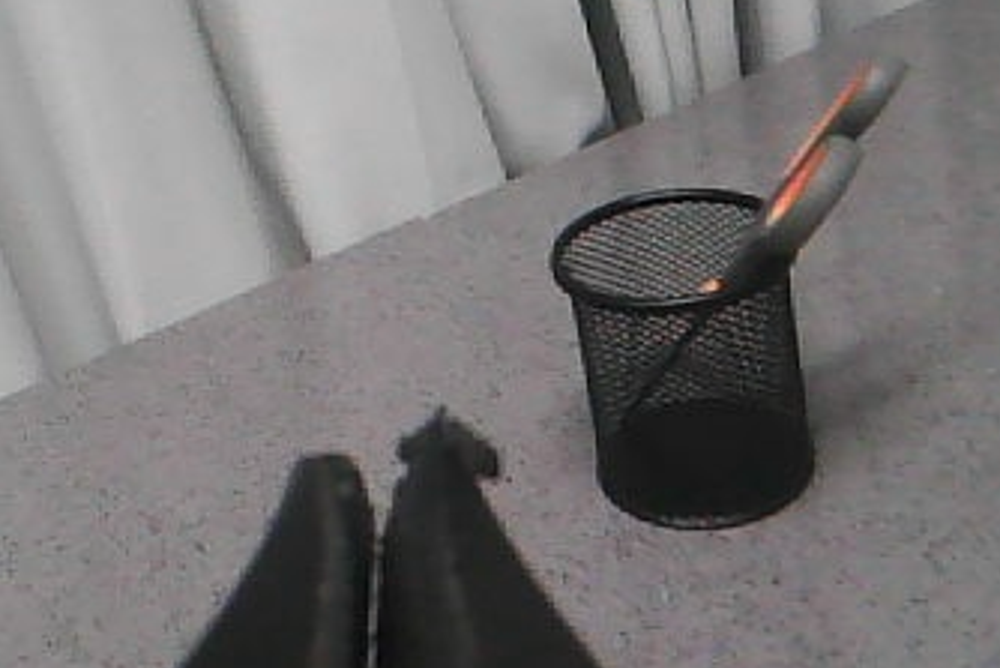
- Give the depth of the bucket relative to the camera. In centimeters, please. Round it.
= 51
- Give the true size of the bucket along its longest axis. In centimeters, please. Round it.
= 12
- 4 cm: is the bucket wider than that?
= Yes
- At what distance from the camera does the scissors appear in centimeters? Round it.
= 49
